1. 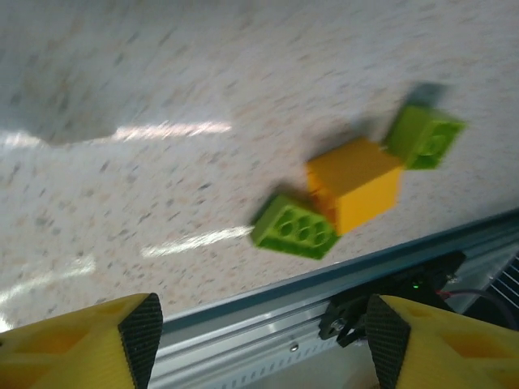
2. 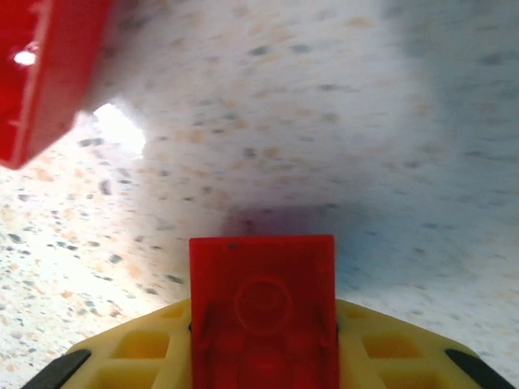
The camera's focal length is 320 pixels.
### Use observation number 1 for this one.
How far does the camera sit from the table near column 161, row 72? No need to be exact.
The depth is 112 mm.

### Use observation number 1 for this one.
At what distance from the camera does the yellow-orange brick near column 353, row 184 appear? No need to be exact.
I'd estimate 155 mm.

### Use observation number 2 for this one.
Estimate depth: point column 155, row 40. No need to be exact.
Approximately 61 mm.

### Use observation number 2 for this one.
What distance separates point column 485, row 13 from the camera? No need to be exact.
Maybe 63 mm.

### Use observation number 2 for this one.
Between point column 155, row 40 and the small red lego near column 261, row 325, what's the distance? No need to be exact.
Looks like 63 mm.

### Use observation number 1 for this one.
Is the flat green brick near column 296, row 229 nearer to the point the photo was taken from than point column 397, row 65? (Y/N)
N

